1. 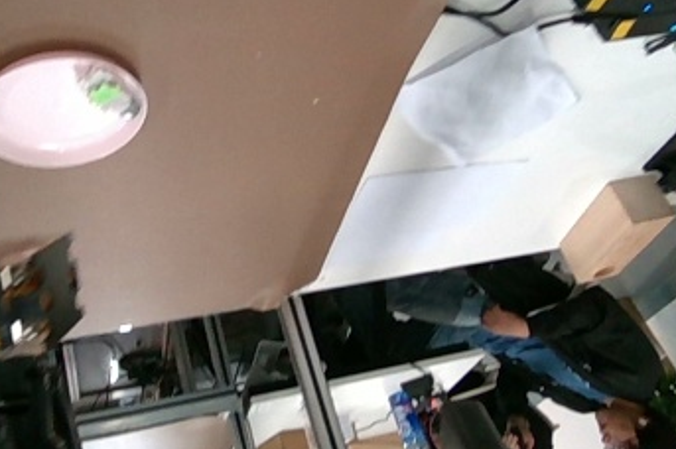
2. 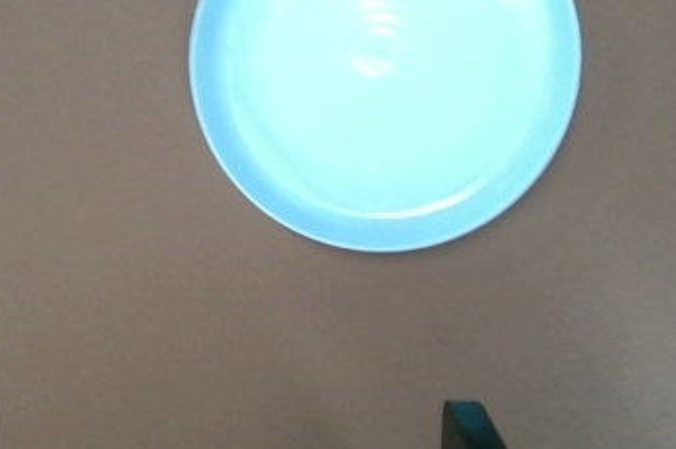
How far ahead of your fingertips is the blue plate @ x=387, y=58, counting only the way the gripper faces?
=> 22.5 cm
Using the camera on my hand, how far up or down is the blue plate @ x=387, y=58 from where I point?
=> up by 9.1 cm
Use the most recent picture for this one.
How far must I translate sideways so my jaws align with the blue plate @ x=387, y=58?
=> right by 7.1 cm
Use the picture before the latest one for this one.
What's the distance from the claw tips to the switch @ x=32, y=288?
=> 16.6 cm
